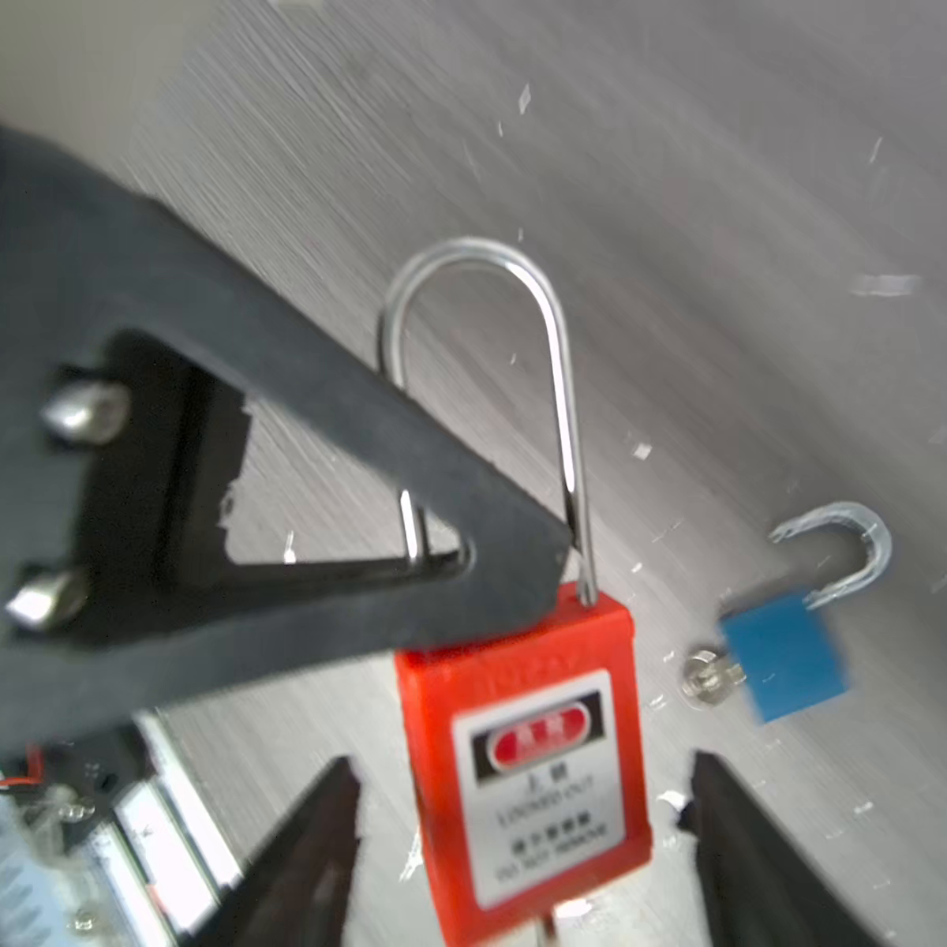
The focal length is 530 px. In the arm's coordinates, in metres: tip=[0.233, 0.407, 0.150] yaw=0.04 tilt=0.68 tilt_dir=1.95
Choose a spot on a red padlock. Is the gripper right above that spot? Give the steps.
Red padlock: pixel (525, 762)
Going straight down, the gripper lands at: (521, 783)
Error right in the picture: about 0.003 m
Error up in the picture: about 0.007 m
Picture right, in the arm's axes = (cos(yaw), sin(yaw)) = (cos(0.04), sin(0.04)) = (0.999, 0.040)
Picture up, in the arm's axes = (-sin(yaw), cos(yaw)) = (-0.040, 0.999)
Move = error right * picture right + error up * picture up = 0.003 * (0.999, 0.040) + 0.007 * (-0.040, 0.999) = (0.003, 0.007) m
Goal = tip + move = (0.233, 0.407) + (0.003, 0.007) = (0.236, 0.414) m
Distance to move = sqrt(0.003^2 + 0.007^2) = 0.008 m
Lined up (within 0.02 m)? 0.008 < 0.02, so yes
